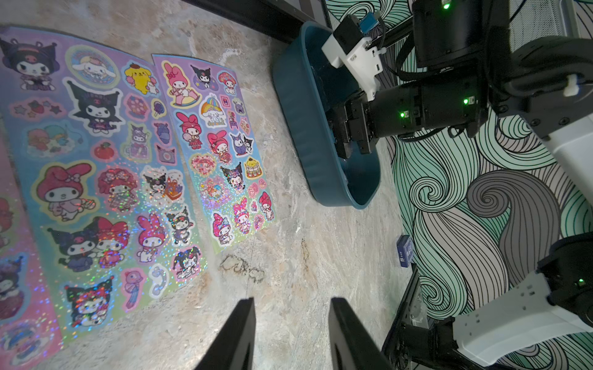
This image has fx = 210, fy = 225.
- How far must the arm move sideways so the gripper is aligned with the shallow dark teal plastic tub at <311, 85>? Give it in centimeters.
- 2.3 cm right.
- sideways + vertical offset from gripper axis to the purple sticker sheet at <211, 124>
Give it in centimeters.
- 8.0 cm left and 4.9 cm up.
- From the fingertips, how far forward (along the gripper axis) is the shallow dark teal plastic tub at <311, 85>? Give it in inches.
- Approx. 8.5 in.
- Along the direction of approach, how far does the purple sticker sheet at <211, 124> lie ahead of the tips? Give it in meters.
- Approx. 0.147 m.
